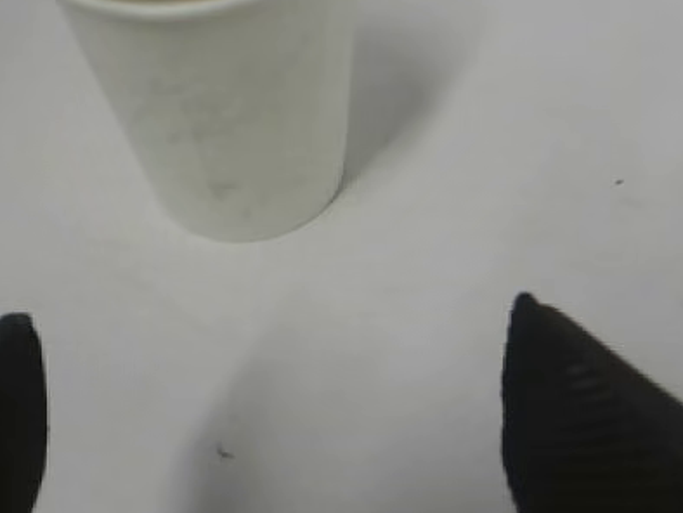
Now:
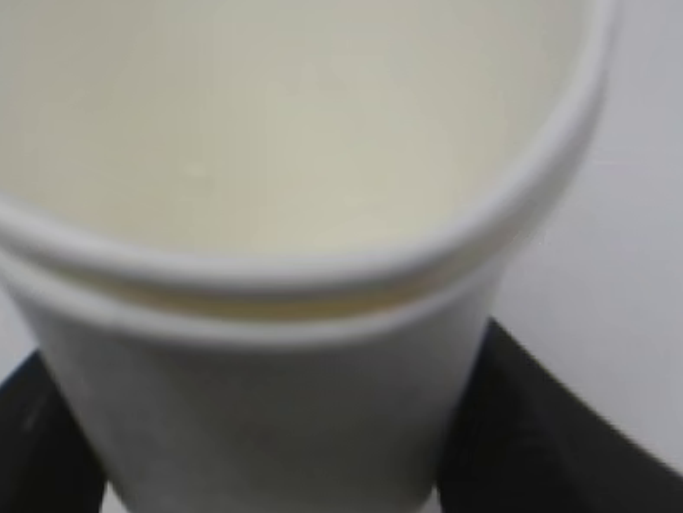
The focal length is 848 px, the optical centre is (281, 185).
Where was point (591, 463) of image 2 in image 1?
on the gripper
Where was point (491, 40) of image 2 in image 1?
out of view
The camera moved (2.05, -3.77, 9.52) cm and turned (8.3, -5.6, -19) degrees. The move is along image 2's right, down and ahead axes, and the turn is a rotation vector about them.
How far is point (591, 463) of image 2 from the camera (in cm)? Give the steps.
Match in image 1: it moves with the camera, so can't triangulate
Depth ≈ 8.0 cm
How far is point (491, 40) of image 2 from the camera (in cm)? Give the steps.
Match in image 1: out of view, so can't triangulate
Depth ≈ 9.3 cm
